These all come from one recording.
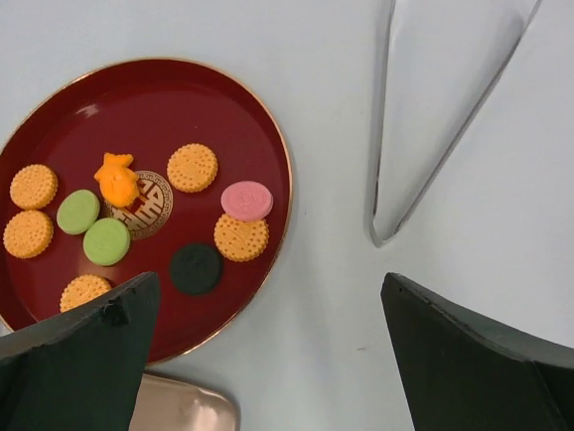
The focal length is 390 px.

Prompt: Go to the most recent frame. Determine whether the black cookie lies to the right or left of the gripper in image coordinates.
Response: left

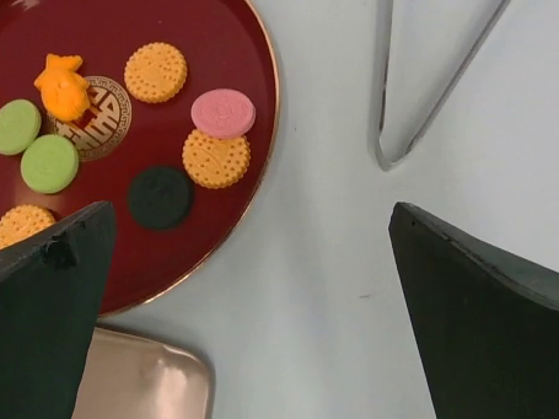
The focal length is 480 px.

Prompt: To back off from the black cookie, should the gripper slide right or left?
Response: right

